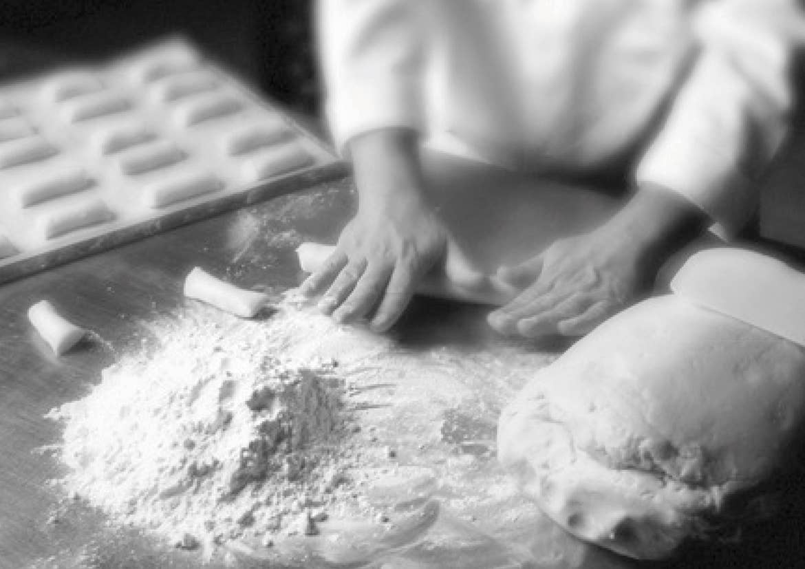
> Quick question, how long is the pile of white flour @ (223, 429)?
29 cm
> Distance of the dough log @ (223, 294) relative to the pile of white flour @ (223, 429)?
21 cm
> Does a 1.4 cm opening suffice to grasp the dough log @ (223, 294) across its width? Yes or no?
No
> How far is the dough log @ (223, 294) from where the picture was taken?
147 cm
